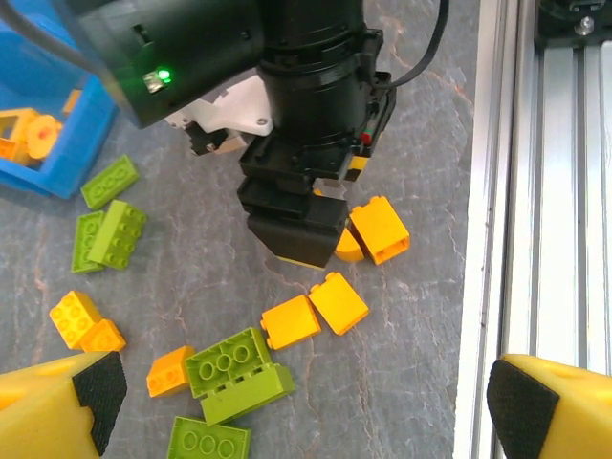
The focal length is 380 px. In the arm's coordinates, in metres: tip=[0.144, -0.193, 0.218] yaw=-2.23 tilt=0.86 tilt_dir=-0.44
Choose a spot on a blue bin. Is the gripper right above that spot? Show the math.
Blue bin: at (57, 143)
Where the gripper would land: (378, 376)
Offset right in the image: about -0.310 m
Offset up in the image: about 0.230 m
Image right, in the arm's axes = (cos(yaw), sin(yaw)) = (cos(-2.23), sin(-2.23)) = (-0.612, -0.790)
Image up, in the arm's axes = (-sin(yaw), cos(yaw)) = (0.790, -0.612)
Move = offset right * image right + offset up * image up = -0.310 * (-0.612, -0.790) + 0.230 * (0.790, -0.612) = (0.371, 0.104) m
New position = tip + move = (0.144, -0.193) + (0.371, 0.104) = (0.515, -0.089) m
Length of the move = sqrt(0.371^2 + 0.104^2) = 0.385 m
Lined up (within 0.02 m)? 0.385 >= 0.02, so no
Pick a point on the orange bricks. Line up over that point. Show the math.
Orange bricks: at (378, 229)
Where the gripper would land: (378, 376)
Offset right in the image: about 0.011 m
Offset up in the image: about 0.105 m
Image right, in the arm's axes = (cos(yaw), sin(yaw)) = (cos(-2.23), sin(-2.23)) = (-0.612, -0.790)
Image up, in the arm's axes = (-sin(yaw), cos(yaw)) = (0.790, -0.612)
Move = offset right * image right + offset up * image up = 0.011 * (-0.612, -0.790) + 0.105 * (0.790, -0.612) = (0.076, -0.073) m
New position = tip + move = (0.144, -0.193) + (0.076, -0.073) = (0.220, -0.266) m
Length of the move = sqrt(0.076^2 + (-0.073)^2) = 0.105 m
Lined up before moving (within 0.02 m)? 0.105 >= 0.02, so no
